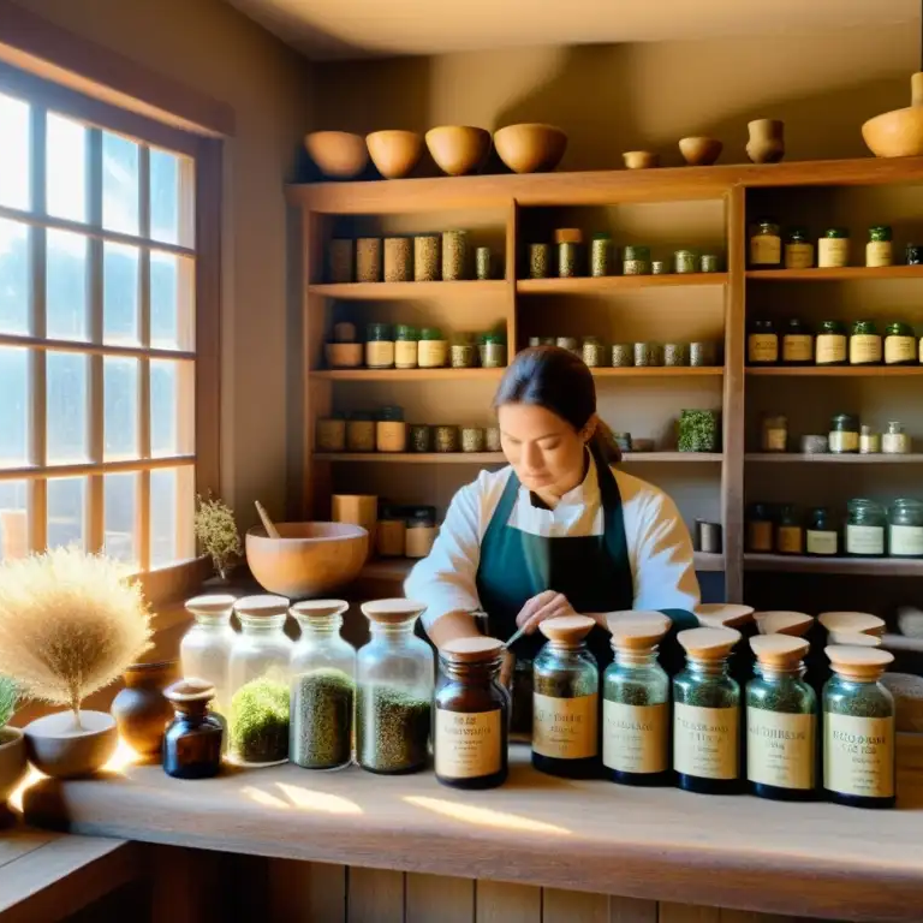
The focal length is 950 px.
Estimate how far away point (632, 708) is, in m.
1.166
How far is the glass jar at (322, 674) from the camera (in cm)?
123.7
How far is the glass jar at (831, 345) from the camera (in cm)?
282.8
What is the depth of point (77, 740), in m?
1.229
